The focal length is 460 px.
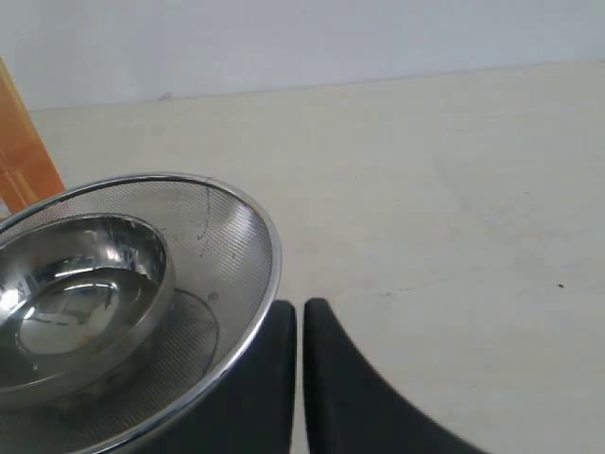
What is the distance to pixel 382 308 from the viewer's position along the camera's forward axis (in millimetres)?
357

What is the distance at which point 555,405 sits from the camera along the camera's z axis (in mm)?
285

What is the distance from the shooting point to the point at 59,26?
665 mm

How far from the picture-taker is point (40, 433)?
283mm

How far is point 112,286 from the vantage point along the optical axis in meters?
0.38

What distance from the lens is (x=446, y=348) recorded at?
0.32m

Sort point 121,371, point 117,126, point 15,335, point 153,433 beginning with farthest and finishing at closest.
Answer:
point 117,126 > point 15,335 > point 121,371 > point 153,433

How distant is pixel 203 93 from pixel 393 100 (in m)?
0.29

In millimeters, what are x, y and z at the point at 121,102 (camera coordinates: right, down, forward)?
(-283, -165, 739)

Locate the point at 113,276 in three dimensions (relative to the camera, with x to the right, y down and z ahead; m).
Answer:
(-0.152, 0.056, 0.380)

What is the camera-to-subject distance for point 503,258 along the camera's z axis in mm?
389

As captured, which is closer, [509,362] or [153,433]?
[153,433]

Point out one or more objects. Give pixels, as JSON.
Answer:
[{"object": "mesh bowl", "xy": [237, 246]}]

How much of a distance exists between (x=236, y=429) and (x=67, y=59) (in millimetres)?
758

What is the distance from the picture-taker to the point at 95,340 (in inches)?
13.52

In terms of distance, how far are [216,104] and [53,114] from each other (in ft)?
0.84

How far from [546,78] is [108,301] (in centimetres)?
63.9

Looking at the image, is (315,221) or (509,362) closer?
(509,362)
